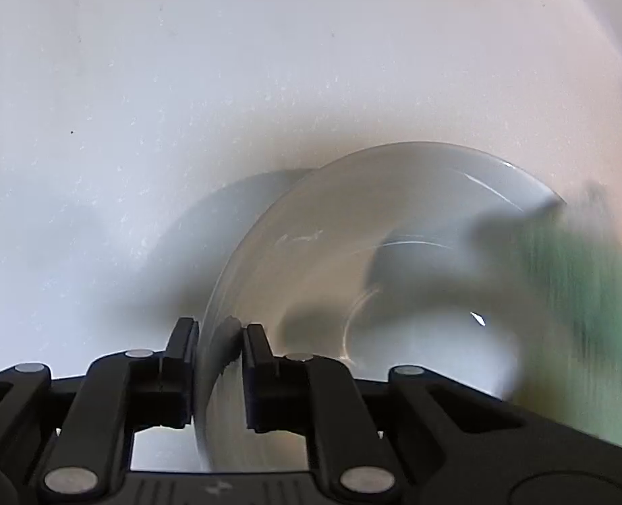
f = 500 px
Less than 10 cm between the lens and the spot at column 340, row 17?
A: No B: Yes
A
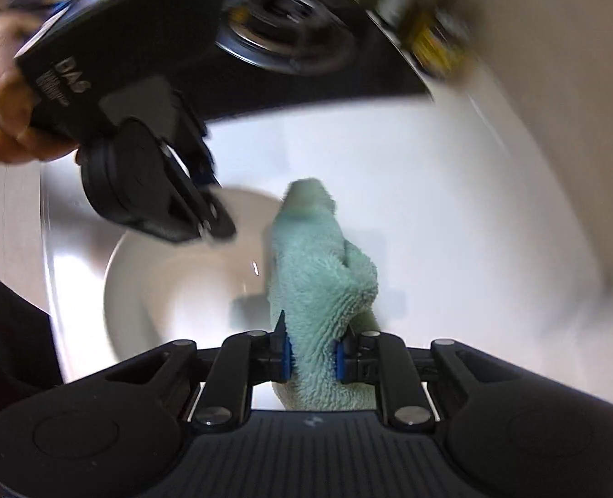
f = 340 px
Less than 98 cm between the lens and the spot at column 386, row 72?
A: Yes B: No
A
